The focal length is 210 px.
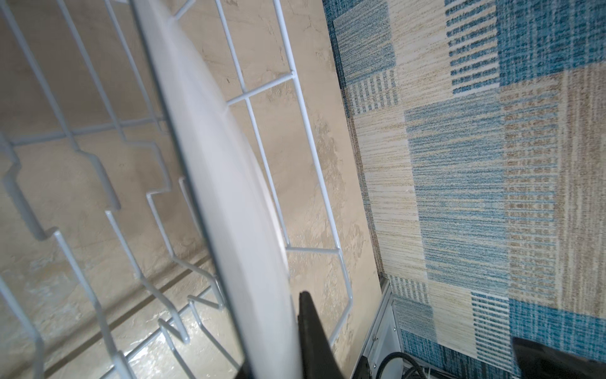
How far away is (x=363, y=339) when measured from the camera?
0.48m

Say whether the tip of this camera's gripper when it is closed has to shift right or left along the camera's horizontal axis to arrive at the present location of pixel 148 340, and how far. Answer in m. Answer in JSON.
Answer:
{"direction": "left", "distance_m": 0.120}

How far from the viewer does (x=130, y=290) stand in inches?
6.62

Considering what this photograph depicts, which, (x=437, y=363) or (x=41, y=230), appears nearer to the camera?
(x=41, y=230)

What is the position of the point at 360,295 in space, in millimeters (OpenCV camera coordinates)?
(152, 236, 477)

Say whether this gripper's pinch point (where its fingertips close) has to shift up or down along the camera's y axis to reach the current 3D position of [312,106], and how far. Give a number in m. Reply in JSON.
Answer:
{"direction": "up", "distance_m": 0.175}

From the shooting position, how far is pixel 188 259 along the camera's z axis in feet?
0.66

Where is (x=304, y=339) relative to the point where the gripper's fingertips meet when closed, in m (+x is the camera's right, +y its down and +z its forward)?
(0.003, -0.004, -0.028)

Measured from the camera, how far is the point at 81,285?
148 millimetres

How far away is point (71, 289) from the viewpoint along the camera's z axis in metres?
0.14

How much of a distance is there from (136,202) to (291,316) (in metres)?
0.17

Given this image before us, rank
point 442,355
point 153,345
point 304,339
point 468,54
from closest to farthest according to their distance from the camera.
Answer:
1. point 304,339
2. point 153,345
3. point 468,54
4. point 442,355

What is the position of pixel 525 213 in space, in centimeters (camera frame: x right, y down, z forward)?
(41.4, 4.9, 37.7)

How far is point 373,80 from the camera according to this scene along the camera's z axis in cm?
45.7

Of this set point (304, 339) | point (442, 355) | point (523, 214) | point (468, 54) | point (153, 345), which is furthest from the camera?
point (442, 355)

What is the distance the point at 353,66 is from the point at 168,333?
52.6cm

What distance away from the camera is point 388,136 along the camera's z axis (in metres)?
0.48

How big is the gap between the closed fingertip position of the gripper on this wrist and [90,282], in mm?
157

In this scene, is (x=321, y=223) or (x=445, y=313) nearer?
(x=321, y=223)

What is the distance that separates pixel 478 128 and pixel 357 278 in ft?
1.17

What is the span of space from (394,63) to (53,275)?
53.9cm

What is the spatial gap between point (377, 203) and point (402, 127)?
0.19m

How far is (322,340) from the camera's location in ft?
0.22

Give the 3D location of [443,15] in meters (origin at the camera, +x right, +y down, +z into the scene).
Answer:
(0.255, -0.267, 0.358)

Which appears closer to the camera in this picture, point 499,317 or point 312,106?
point 312,106

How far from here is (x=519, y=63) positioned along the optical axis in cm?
32.4

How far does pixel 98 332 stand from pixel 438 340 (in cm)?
75.8
